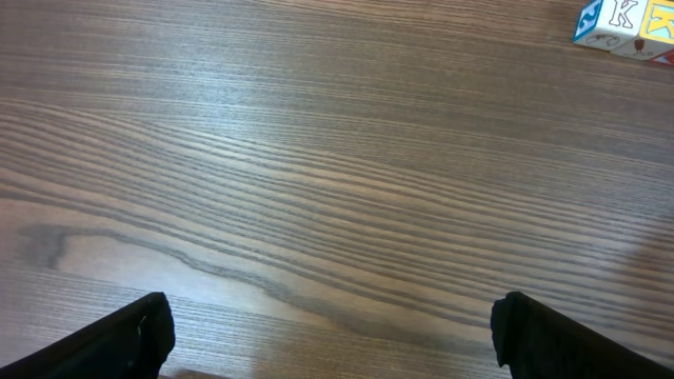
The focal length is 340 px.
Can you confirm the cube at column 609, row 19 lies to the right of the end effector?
yes

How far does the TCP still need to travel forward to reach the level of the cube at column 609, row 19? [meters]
roughly 0.209 meters

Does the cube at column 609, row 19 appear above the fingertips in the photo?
yes

